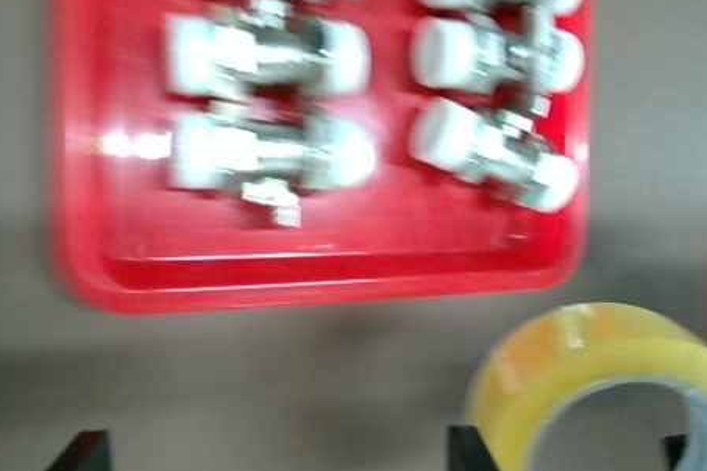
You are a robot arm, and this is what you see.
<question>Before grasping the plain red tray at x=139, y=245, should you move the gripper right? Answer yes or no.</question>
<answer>no</answer>
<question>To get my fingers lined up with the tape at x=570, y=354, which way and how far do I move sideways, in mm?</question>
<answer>right by 107 mm</answer>
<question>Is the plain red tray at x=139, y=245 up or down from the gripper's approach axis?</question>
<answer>up</answer>
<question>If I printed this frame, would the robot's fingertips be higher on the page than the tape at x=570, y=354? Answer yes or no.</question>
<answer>no</answer>
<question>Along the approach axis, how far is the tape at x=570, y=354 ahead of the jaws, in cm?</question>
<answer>7 cm</answer>
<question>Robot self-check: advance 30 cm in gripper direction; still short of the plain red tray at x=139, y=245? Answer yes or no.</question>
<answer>no</answer>
